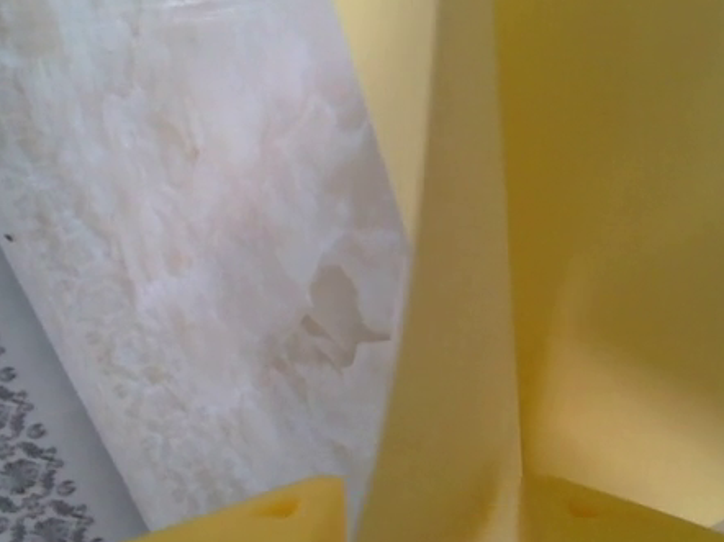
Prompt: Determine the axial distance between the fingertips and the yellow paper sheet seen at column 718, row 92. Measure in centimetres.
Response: About 1.7 centimetres along the axis.

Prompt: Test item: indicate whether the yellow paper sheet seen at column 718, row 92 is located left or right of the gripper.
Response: right

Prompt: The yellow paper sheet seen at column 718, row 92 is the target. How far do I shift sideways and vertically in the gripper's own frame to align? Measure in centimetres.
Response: Go 3.7 centimetres to the right and 5.6 centimetres up.

